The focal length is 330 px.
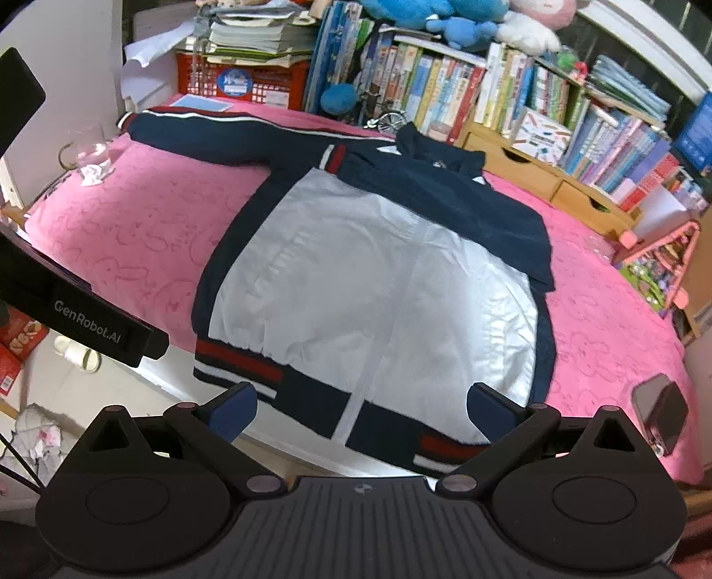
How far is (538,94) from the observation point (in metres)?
0.544

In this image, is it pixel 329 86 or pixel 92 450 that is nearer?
pixel 92 450

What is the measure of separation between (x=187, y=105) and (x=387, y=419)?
0.813 metres

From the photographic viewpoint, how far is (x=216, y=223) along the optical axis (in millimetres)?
416

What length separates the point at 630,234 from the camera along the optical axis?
1.760ft

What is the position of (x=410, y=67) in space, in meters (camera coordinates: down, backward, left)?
(-0.512, -0.578, -0.112)

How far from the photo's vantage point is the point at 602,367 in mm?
403

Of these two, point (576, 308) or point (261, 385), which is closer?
point (261, 385)

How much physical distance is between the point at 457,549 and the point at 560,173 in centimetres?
79.1

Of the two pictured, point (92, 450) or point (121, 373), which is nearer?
point (92, 450)

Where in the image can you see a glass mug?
(87, 149)

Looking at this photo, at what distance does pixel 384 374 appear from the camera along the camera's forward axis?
32.1cm

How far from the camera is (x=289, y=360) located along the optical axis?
30.8 cm

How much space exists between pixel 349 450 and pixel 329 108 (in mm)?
651

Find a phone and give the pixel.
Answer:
(659, 417)

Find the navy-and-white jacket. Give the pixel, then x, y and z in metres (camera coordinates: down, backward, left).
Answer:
(370, 276), at (-0.033, -0.389, -0.014)

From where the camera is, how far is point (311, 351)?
318mm

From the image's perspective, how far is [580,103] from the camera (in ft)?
1.659

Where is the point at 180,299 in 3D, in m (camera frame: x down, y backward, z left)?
(-0.006, -0.339, 0.202)

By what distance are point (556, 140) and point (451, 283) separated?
47.6cm
